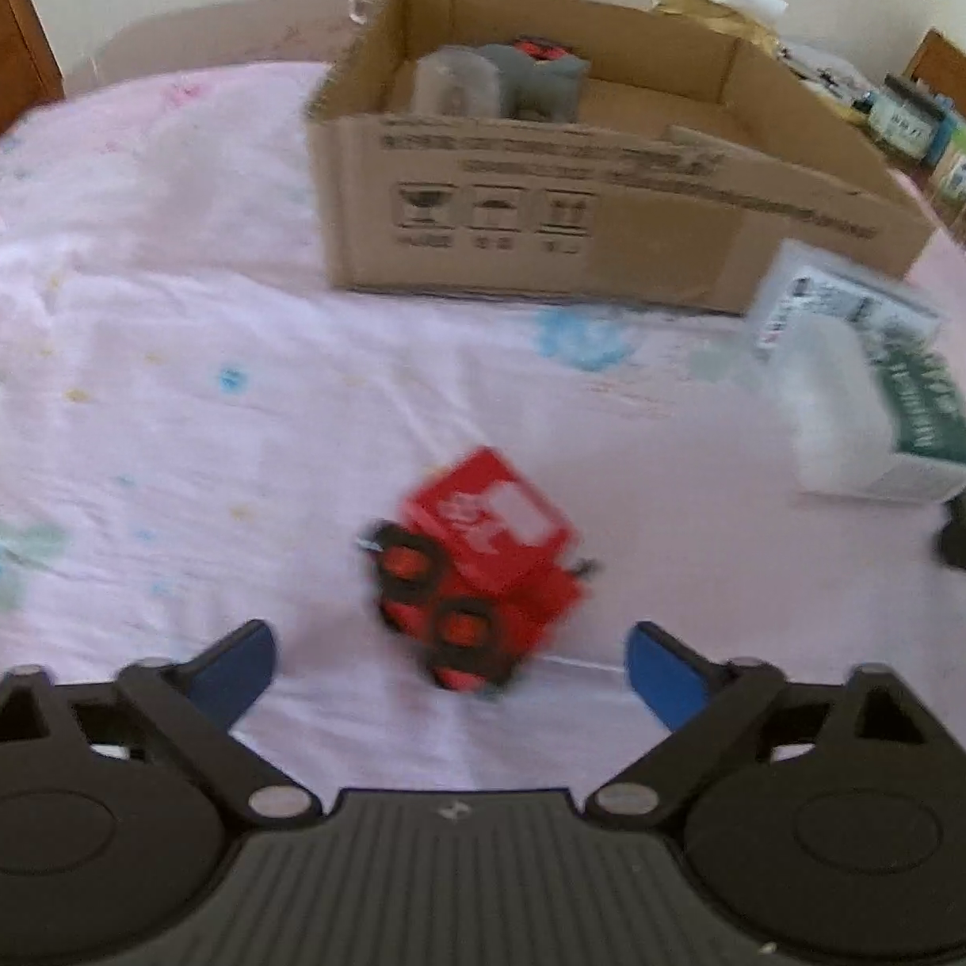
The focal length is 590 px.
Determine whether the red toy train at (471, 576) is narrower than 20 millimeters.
No
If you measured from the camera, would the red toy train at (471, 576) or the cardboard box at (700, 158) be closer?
The red toy train
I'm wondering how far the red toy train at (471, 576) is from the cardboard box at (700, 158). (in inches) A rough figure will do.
About 6 inches
